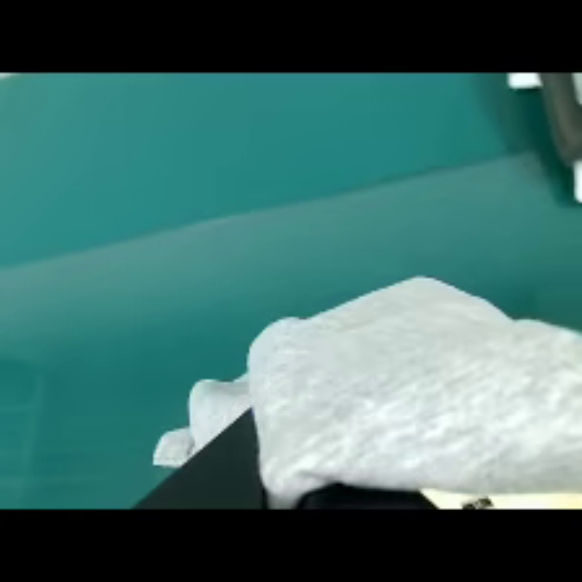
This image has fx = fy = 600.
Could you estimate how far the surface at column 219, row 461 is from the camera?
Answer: 4.8 inches.
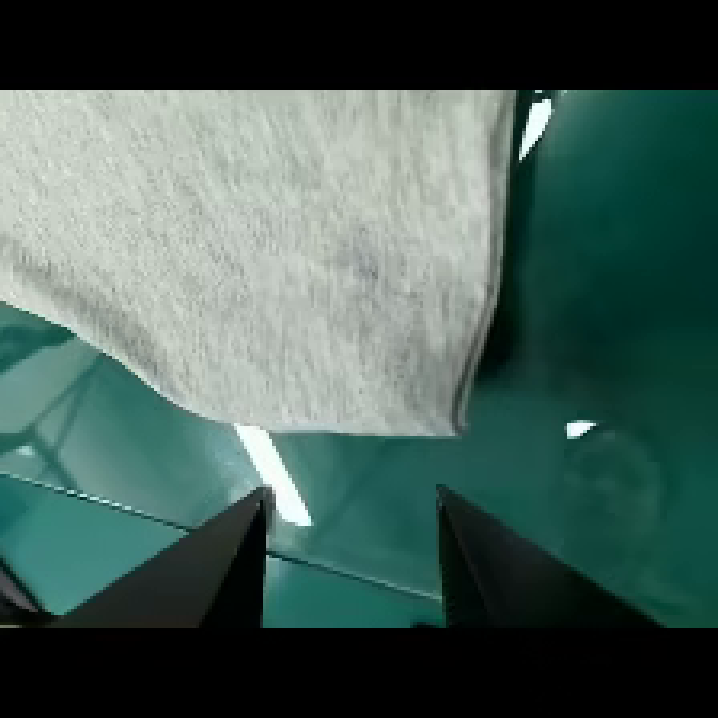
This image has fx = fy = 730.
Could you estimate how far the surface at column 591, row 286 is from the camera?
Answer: 5.9 inches.
